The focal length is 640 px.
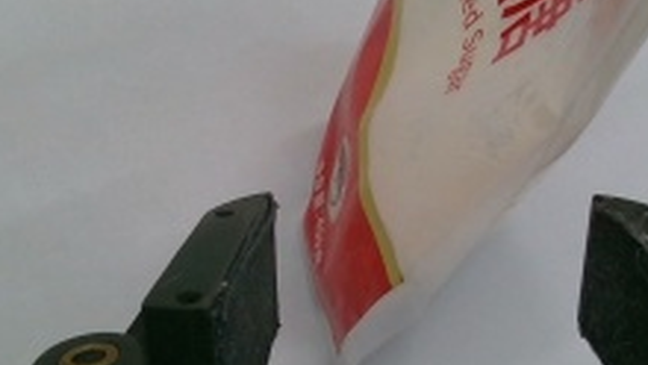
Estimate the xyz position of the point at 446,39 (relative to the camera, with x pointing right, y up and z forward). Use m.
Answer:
(0.023, 0.027, 0.122)

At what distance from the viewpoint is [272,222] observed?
103mm

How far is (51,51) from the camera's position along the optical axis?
204mm

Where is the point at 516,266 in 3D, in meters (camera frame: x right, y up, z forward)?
(0.063, -0.028, 0.205)

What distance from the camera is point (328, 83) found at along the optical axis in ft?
0.735

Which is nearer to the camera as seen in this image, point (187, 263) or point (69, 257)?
point (187, 263)

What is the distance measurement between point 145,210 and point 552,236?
0.132m

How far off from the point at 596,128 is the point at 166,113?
16.1cm

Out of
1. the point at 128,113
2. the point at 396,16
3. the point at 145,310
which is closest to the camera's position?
the point at 145,310

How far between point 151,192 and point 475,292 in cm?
10.2

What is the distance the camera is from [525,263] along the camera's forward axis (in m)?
0.206

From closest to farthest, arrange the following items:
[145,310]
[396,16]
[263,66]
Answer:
[145,310] → [396,16] → [263,66]

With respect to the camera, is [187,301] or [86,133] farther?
[86,133]

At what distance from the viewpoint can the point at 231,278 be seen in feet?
0.263

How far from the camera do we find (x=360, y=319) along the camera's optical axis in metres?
0.132

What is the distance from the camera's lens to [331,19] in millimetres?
239

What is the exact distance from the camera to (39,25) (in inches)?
8.17

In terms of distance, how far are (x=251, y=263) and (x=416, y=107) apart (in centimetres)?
5.0

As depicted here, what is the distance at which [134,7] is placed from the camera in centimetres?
22.0

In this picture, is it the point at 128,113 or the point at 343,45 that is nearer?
the point at 128,113

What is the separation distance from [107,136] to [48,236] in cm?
3.5

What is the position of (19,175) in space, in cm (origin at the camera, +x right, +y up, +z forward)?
(-8.3, 0.2, 18.2)

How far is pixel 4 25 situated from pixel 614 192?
21.3cm
